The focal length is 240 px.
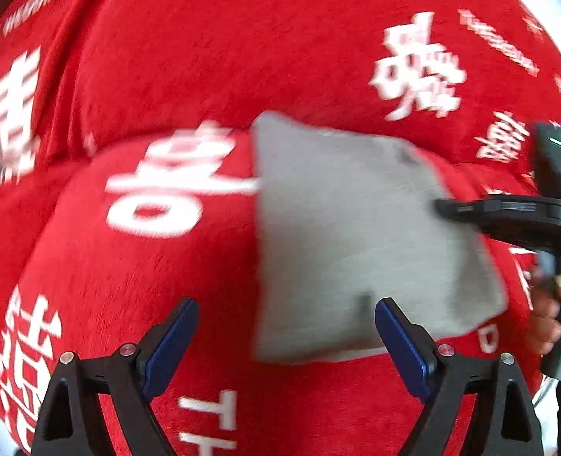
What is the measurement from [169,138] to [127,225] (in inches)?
7.52

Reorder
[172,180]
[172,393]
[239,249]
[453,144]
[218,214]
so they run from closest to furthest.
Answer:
[172,393] < [239,249] < [218,214] < [172,180] < [453,144]

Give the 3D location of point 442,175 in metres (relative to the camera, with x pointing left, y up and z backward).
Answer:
(-0.283, 0.093, -0.344)

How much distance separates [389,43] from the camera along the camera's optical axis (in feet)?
0.818

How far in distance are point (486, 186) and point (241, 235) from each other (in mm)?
529

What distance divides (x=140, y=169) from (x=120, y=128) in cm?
12.1

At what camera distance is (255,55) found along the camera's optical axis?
10.18 inches

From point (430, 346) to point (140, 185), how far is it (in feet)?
1.039

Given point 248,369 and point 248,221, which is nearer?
point 248,369

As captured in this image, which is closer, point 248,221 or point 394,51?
point 248,221

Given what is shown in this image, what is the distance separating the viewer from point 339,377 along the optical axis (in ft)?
0.487

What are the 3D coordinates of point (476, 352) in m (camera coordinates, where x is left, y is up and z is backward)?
(-0.194, -0.123, -0.154)

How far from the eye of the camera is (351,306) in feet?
0.489

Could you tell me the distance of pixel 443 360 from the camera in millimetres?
58

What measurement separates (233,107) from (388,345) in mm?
344

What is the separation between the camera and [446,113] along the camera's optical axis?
0.324 metres

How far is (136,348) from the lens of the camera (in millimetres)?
68

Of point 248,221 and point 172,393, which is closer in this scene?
point 172,393

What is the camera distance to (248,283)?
0.190 m

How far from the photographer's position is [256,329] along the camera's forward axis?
0.168 meters

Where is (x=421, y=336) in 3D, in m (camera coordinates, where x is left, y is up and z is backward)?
(-0.054, -0.041, -0.074)

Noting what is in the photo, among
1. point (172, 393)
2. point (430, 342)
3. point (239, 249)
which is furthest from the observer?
point (239, 249)

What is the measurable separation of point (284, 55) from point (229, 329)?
325 millimetres
